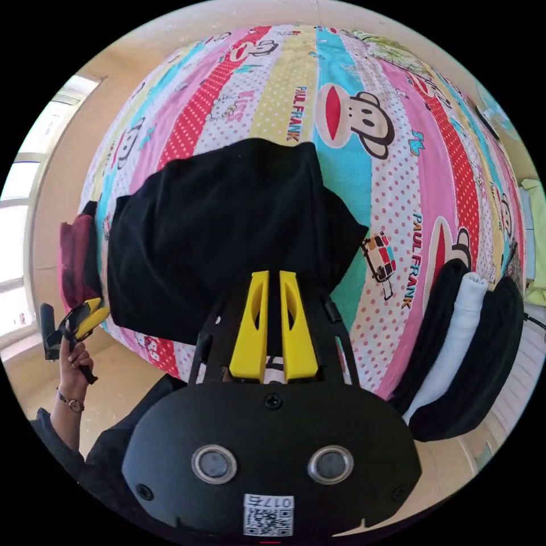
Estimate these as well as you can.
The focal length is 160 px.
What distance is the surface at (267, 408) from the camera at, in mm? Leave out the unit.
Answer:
43
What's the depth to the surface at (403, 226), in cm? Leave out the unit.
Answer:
19.9
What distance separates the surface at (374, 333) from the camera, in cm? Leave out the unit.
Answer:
22.6
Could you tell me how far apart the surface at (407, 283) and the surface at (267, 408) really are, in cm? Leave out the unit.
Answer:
28.5
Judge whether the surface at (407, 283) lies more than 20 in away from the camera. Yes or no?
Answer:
no
